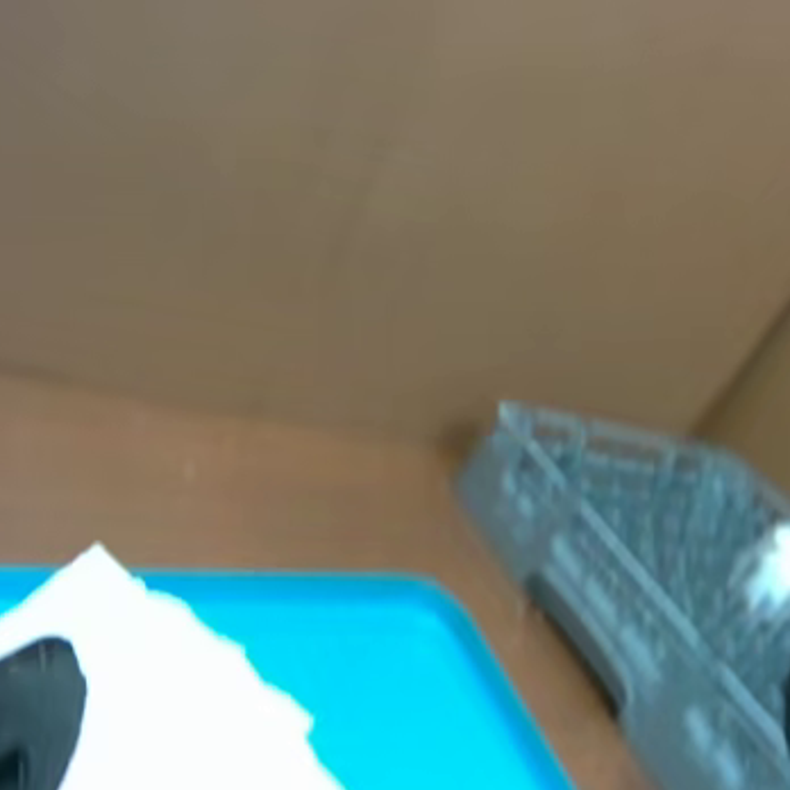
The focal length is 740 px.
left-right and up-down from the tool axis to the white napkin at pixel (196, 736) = left: 129 mm, down: 254 mm
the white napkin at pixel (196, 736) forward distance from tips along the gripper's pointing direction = 202 mm
